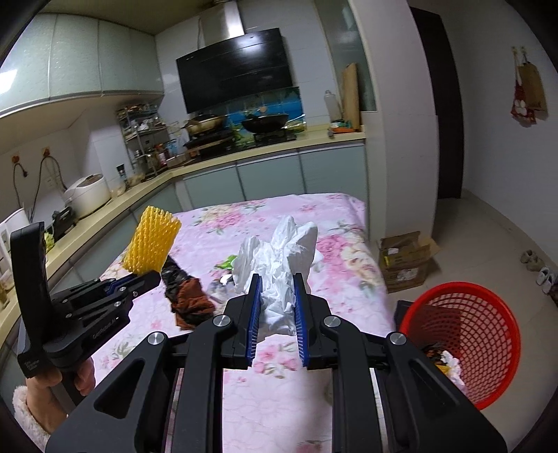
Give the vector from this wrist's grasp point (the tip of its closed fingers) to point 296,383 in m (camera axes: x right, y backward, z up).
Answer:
(0.019, -0.048, -0.121)

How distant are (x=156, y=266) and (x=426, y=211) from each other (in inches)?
47.11

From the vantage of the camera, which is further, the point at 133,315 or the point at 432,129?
the point at 432,129

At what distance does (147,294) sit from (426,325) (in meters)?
0.51

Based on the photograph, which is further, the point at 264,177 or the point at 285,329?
the point at 264,177

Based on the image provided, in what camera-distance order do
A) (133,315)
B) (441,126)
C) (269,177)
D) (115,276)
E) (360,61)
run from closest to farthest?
(133,315)
(115,276)
(360,61)
(269,177)
(441,126)

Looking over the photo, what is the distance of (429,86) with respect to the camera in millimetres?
630

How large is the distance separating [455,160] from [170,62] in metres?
2.85

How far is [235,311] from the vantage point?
85 mm

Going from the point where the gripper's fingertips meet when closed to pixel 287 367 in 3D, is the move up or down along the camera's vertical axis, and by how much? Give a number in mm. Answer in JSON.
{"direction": "down", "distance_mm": 113}

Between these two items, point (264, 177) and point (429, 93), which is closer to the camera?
point (429, 93)

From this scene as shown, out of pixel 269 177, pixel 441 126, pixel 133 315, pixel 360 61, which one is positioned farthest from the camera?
pixel 441 126

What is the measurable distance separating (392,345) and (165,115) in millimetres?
2039

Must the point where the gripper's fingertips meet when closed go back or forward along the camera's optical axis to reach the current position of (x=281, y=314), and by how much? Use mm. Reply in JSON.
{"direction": "back", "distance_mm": 30}

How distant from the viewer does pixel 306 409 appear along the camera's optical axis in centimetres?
14.9

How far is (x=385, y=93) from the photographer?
0.70 metres

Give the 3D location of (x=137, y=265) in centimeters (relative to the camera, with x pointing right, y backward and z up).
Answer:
(-14.0, -18.1, -3.6)

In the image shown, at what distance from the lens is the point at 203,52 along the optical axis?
1.14 m

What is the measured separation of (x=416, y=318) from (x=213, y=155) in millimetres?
1340

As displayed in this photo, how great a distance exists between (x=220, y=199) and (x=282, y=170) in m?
0.42

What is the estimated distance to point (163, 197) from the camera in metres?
1.13

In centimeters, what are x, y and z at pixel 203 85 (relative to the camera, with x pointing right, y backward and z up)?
(-55.6, -129.5, 108.8)

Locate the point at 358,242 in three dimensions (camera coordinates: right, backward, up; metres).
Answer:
(0.148, -0.370, -0.025)

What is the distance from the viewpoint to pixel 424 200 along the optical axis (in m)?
0.92

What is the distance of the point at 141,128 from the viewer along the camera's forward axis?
3.953 ft

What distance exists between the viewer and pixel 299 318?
8.1 centimetres

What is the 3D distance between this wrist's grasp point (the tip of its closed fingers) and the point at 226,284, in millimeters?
193
